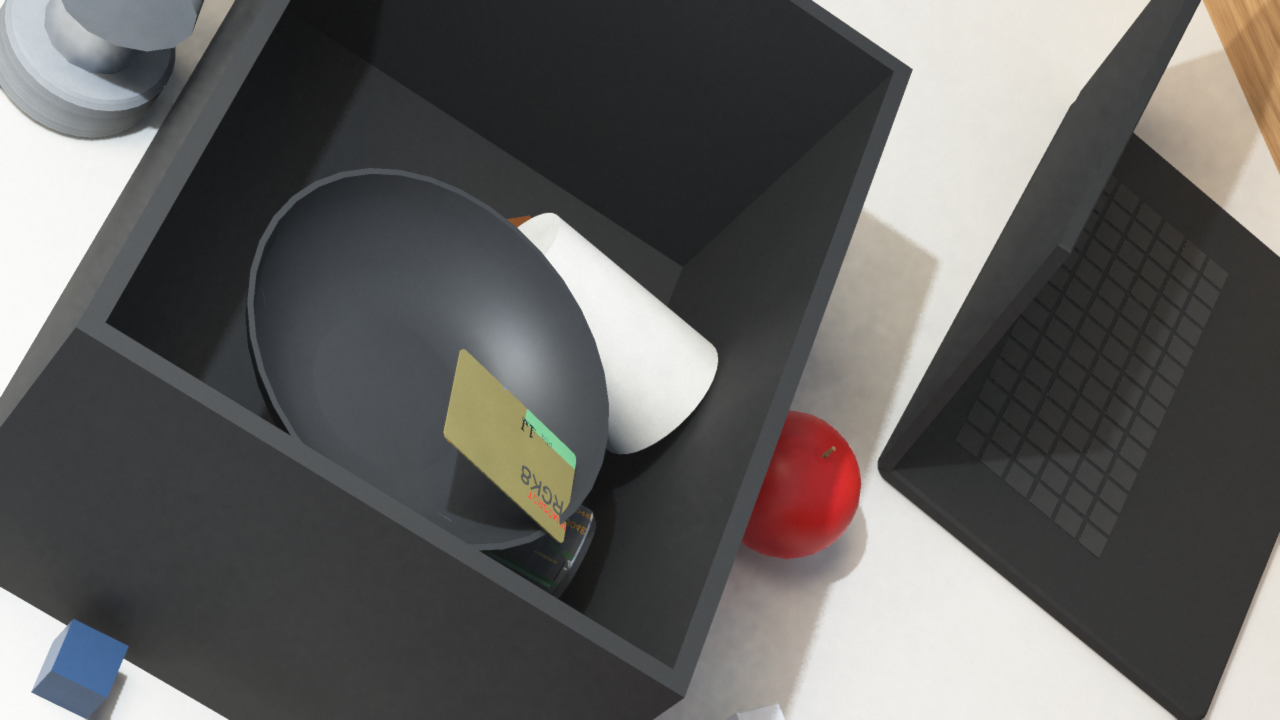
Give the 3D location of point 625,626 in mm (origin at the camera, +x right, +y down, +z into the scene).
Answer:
(-7, 123, 1325)

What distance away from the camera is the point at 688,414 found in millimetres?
1418

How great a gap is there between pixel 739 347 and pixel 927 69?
438 millimetres

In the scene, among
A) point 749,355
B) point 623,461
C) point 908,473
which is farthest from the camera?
point 908,473

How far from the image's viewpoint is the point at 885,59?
1.460 meters

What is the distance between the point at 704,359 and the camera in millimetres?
1427

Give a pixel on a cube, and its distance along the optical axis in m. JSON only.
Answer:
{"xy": [79, 669], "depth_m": 1.303}

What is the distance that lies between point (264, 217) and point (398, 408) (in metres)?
0.206

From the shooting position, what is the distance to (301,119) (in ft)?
5.043

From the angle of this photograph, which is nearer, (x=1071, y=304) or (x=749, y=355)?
(x=749, y=355)

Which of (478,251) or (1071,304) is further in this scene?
(1071,304)

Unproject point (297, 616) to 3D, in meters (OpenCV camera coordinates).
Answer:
(-0.152, 0.114, 1.271)

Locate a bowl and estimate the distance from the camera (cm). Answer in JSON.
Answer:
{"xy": [396, 330], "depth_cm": 135.5}

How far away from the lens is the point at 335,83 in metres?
1.560

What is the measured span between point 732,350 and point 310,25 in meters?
0.319

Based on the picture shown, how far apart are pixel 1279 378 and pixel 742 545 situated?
0.443 m

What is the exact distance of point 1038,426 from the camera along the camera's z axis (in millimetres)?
1693

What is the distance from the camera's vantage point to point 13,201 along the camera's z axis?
1429 millimetres

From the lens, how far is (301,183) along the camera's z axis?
4.981ft
